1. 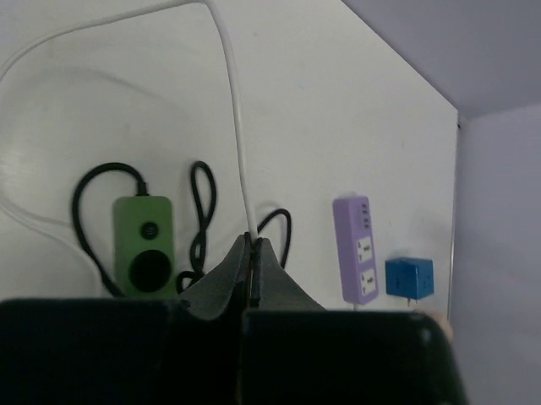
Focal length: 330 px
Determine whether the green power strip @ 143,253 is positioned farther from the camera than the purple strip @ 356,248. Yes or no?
No.
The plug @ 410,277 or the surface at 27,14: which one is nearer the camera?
the surface at 27,14
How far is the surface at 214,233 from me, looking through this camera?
Roughly 36.3 centimeters.
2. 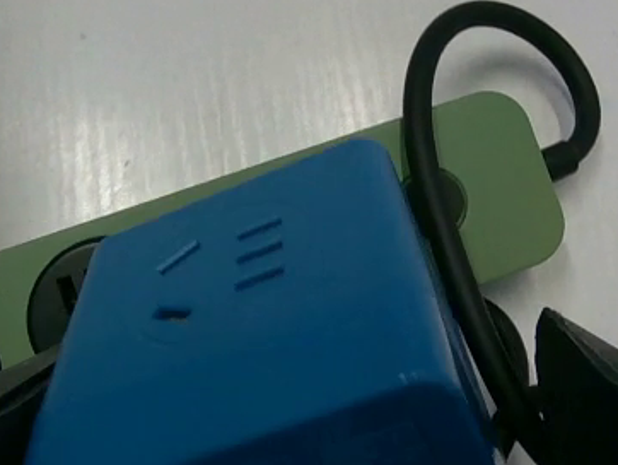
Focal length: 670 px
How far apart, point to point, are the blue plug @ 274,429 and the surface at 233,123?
Roughly 13.5 centimeters in a straight line.
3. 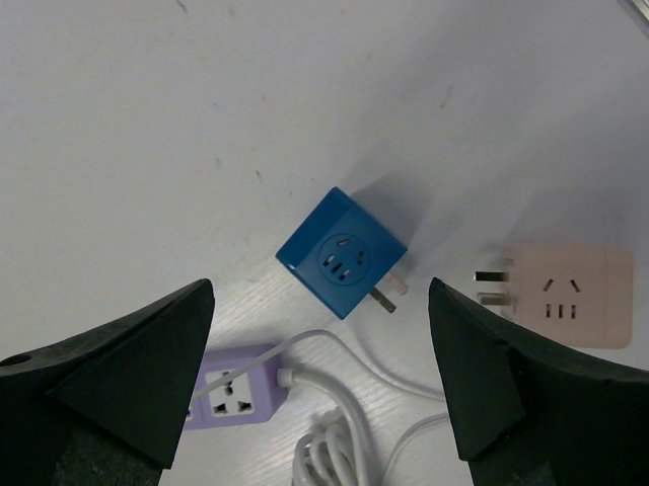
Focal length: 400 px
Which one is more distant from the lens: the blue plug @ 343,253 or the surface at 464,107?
Farther: the surface at 464,107
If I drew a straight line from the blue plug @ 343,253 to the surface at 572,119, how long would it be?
Best guess: 18.2 centimeters.
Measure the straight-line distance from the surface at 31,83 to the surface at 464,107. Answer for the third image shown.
About 37.0 centimeters, straight-line.
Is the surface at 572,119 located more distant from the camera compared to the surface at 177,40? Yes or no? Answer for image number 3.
No.
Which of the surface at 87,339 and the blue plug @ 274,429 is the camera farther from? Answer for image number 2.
The surface at 87,339, by depth.
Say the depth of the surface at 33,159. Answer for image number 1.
26.0 centimeters or so.
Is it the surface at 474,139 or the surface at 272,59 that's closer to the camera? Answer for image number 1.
The surface at 272,59 is nearer.
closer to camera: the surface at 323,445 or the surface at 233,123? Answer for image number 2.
The closer one is the surface at 323,445.
